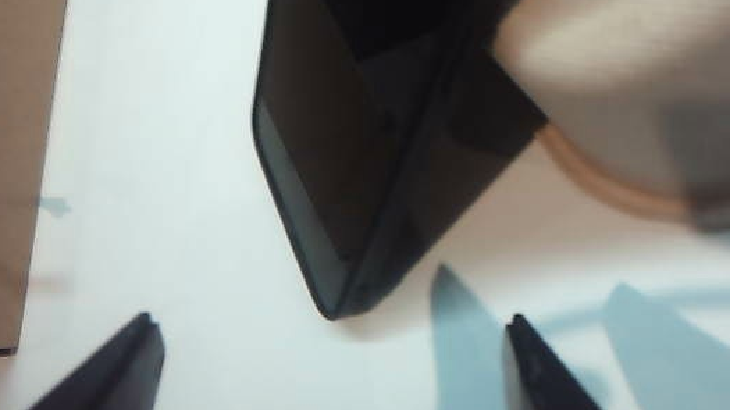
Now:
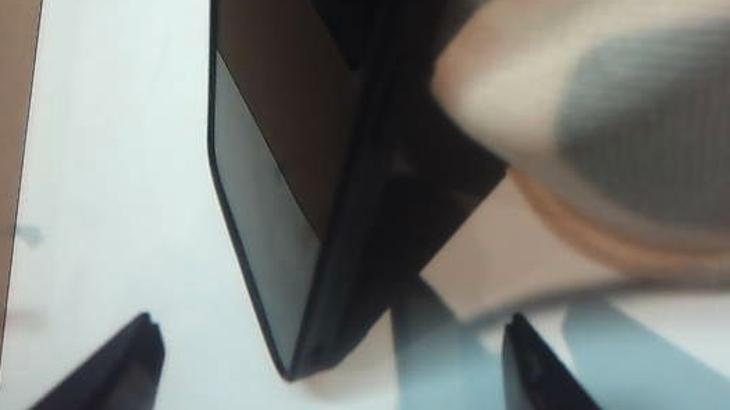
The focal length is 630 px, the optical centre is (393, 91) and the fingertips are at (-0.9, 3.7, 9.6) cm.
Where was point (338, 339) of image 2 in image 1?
[381, 279]
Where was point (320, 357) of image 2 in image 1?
[365, 293]
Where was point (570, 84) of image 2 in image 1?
[616, 39]
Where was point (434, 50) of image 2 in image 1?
[497, 16]
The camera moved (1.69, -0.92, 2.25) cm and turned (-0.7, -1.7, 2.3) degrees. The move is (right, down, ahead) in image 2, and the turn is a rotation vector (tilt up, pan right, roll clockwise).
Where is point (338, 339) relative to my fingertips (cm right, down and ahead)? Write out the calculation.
Same point in image 1: (381, 279)
Lens distortion: small
With the camera's turn undone = (381, 279) rotated by (0.7, 1.7, -2.3) degrees = (407, 271)
Parallax in x = 407 - 338 = 69 px
Pixels from centre = 407 - 393 = 14 px
Depth = (focal length * move right - pixels from centre * move ahead) / parallax = (630 * 1.69 - 14 * 2.25) / 69 = (1064.7 - 31.5) / 69 = 1033.2 / 69 = 15.0 cm
Right of the camera = (x - centre x) * depth / focal length = (338 - 393) * 15.0 / 630 = -1.3 cm
Down from the camera = (y - centre y) * depth / focal length = (339 - 91) * 15.0 / 630 = 5.9 cm
Offset = (right, down, depth) - fingertips = (-1.3, 5.9, 15.0) - (-0.9, 3.7, 9.6) = (-0.4, 2.2, 5.4) cm
Between the fingers? no
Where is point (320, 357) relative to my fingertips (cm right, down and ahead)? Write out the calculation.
Same point in image 1: (365, 293)
Lens distortion: small
With the camera's turn undone = (365, 293) rotated by (0.7, 1.7, -2.3) degrees = (392, 285)
Parallax in x = 392 - 320 = 72 px
Pixels from centre = 392 - 393 = -1 px
Depth = (focal length * move right - pixels from centre * move ahead) / parallax = (630 * 1.69 - (-1) * 2.25) / 72 = (1064.7 - (-2.25)) / 72 = 1066.95 / 72 = 14.8 cm
Right of the camera = (x - centre x) * depth / focal length = (320 - 393) * 14.8 / 630 = -1.7 cm
Down from the camera = (y - centre y) * depth / focal length = (357 - 91) * 14.8 / 630 = 6.2 cm
Offset = (right, down, depth) - fingertips = (-1.7, 6.2, 14.8) - (-0.9, 3.7, 9.6) = (-0.8, 2.5, 5.2) cm
Between the fingers? no
